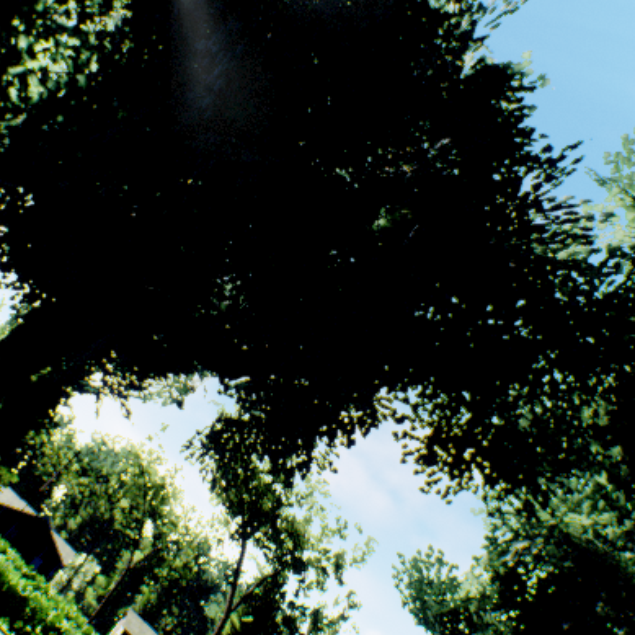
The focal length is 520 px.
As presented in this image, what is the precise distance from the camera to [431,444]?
19879 mm

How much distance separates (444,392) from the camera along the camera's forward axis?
20131mm

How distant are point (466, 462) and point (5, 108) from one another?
60.2 ft

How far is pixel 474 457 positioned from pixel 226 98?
1452cm

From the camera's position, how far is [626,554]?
26552 mm

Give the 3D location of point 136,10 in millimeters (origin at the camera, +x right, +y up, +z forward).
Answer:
(-4802, 8139, 12513)

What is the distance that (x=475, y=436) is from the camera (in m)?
18.0

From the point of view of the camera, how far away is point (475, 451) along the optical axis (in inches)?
714

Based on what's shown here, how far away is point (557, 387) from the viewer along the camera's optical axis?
18.0 meters

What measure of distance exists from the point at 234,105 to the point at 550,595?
26952mm

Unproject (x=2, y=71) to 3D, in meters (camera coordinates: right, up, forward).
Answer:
(-8.47, 6.63, 12.64)

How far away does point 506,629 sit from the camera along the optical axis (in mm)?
29171

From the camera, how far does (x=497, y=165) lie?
18.2 m

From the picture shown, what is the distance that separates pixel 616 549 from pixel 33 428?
42201 mm

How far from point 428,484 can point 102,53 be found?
61.9 ft

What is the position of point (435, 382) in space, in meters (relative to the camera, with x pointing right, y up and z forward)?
(4.24, -2.22, 20.20)

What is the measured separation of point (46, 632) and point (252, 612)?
30.7 m

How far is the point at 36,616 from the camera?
26323 mm
